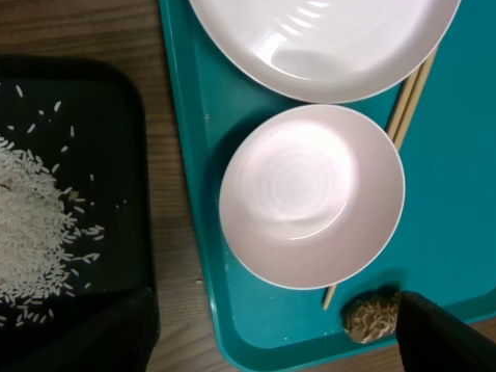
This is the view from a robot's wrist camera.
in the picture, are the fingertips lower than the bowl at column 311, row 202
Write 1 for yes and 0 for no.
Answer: 1
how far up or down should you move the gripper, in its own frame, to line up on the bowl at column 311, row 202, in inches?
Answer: Down 1.9 inches
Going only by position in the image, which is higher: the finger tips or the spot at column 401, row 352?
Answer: The finger tips
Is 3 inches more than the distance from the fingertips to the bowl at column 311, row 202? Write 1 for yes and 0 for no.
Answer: 0
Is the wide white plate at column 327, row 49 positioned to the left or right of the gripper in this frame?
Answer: Right
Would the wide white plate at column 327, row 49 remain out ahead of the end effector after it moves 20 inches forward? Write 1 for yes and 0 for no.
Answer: 0
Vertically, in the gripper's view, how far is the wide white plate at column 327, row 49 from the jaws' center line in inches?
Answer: Up 2.2 inches
